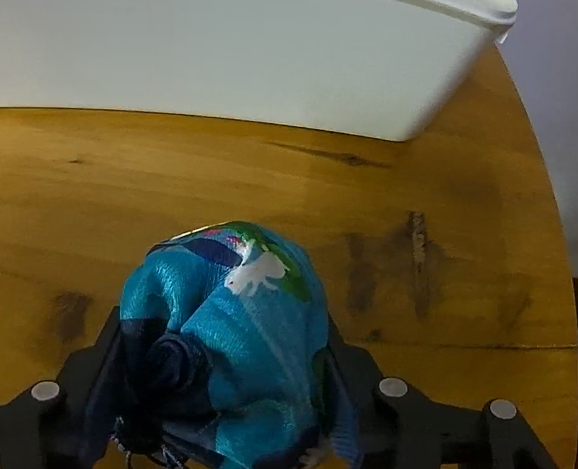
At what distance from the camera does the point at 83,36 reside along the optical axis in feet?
0.364

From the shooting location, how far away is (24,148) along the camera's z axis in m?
0.140

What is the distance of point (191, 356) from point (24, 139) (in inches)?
5.33

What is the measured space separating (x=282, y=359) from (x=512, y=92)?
0.242 m

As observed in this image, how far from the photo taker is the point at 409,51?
0.390ft

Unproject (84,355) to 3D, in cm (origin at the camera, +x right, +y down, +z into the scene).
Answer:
(-4.8, 3.0, 8.1)

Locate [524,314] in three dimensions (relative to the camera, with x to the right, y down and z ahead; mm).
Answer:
(109, 37, 150)

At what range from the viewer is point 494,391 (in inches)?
5.23

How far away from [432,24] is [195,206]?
10.9 cm

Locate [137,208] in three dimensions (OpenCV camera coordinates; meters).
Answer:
(-0.057, -0.010, 0.139)

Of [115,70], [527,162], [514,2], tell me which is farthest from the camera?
[527,162]

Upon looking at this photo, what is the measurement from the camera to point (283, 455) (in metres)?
0.077

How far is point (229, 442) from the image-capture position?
2.96 inches

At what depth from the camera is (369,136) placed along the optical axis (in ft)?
0.548

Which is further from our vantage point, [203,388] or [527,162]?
[527,162]

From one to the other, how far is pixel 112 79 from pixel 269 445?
0.140 m

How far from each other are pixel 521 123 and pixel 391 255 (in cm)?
14.5

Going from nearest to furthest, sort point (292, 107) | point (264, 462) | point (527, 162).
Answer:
point (264, 462) → point (292, 107) → point (527, 162)

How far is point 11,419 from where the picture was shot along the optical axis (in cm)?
5.6

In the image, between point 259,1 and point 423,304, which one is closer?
point 259,1

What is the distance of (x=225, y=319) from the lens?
83mm

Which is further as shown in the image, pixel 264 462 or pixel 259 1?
pixel 259 1

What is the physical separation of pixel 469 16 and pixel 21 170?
184mm
